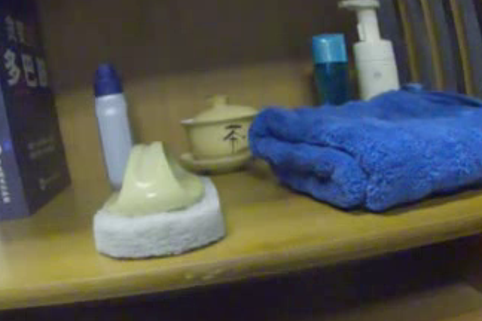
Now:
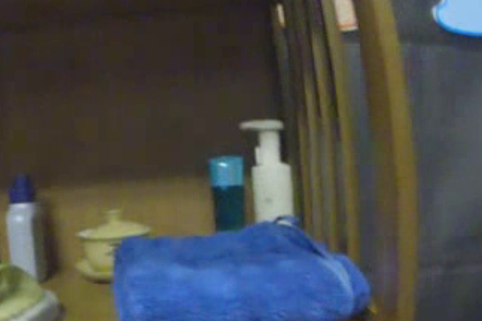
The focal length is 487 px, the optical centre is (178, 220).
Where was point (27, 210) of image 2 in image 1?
[117, 102]
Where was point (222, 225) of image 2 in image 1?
[334, 100]
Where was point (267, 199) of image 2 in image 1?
[374, 74]
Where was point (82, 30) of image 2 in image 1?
out of view
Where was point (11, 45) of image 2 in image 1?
out of view
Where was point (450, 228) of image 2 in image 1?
out of view
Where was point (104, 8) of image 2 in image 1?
out of view
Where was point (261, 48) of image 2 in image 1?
out of view
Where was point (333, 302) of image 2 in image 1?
out of view
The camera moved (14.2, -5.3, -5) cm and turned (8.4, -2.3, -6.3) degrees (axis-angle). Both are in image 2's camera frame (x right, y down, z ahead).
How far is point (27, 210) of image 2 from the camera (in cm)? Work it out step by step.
In image 1: (117, 102)
Lens distortion: too large to triangulate
Estimated depth ≈ 52.7 cm
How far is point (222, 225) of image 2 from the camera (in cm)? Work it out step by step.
In image 1: (334, 100)
Lens distortion: too large to triangulate
Estimated depth ≈ 55.2 cm
